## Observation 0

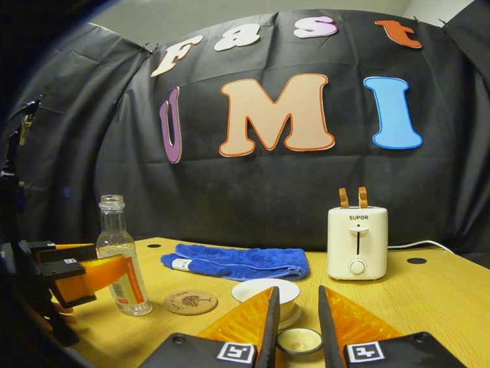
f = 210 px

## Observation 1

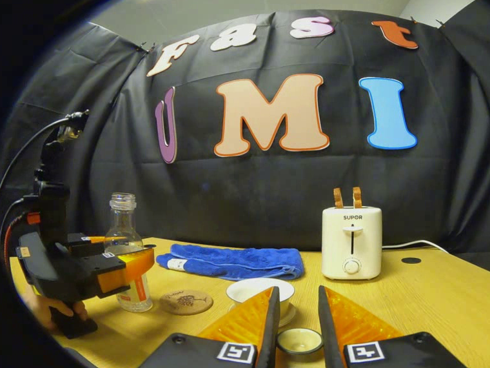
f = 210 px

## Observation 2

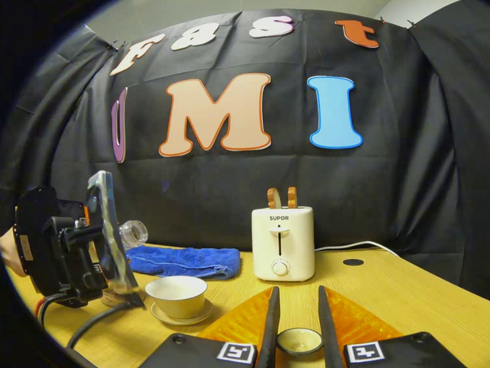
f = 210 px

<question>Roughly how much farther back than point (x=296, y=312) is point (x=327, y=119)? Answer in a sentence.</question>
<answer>I'd say 33.0 centimeters.</answer>
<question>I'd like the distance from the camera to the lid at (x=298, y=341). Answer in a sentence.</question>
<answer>The lid at (x=298, y=341) sits about 7.9 centimeters away.</answer>
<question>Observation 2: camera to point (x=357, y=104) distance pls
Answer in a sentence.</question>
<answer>I'd estimate 55.3 centimeters.</answer>
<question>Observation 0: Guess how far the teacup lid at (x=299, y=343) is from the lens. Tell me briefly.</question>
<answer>Roughly 7.7 centimeters.</answer>
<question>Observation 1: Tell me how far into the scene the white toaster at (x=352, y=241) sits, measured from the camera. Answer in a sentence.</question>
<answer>I'd say 33.1 centimeters.</answer>
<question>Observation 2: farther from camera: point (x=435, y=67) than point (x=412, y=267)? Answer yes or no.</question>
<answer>yes</answer>
